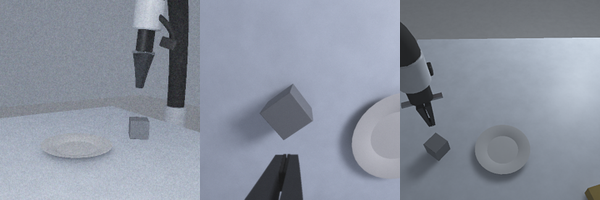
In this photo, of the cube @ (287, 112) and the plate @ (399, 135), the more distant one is the plate.
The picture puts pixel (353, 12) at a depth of 20.8 cm.
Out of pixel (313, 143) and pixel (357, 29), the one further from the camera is pixel (313, 143).
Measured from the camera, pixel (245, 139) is 27.4 cm away.
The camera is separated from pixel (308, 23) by 21.5 cm.
